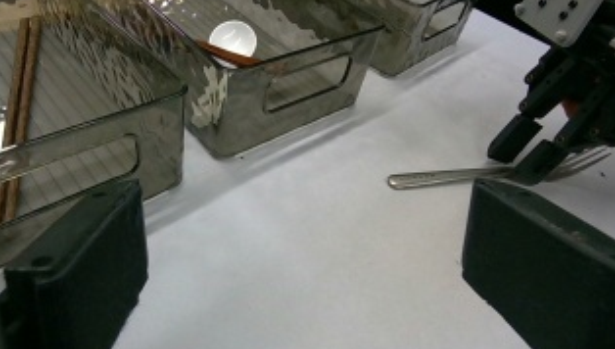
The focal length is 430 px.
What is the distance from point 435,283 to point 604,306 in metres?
0.21

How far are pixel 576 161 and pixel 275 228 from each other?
288 millimetres

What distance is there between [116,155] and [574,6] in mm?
304

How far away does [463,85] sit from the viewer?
17.75 inches

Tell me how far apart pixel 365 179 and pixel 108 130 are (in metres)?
0.19

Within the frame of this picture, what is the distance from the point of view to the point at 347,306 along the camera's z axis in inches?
9.64

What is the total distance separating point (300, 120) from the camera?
33.6 cm

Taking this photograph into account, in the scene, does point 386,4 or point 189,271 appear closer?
point 189,271

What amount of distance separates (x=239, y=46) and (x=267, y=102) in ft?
0.37

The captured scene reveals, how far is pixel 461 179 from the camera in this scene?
34.1 centimetres

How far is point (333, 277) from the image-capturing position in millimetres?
257

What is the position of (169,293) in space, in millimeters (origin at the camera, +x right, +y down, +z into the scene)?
(-75, 65, 226)

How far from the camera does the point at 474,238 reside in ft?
0.31

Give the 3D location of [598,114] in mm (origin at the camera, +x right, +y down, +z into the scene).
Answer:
(189, -39, 292)

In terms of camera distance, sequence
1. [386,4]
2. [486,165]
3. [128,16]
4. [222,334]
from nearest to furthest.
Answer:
[222,334] < [128,16] < [486,165] < [386,4]

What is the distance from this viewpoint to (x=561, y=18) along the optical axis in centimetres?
27.1

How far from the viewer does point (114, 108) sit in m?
0.31

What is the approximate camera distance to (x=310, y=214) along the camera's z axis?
28.6cm

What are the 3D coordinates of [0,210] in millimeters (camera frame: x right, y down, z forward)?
(-175, 21, 227)

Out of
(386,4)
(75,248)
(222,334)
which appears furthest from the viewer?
(386,4)

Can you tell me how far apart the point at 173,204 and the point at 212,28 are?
0.23 m

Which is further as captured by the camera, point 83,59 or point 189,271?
point 83,59
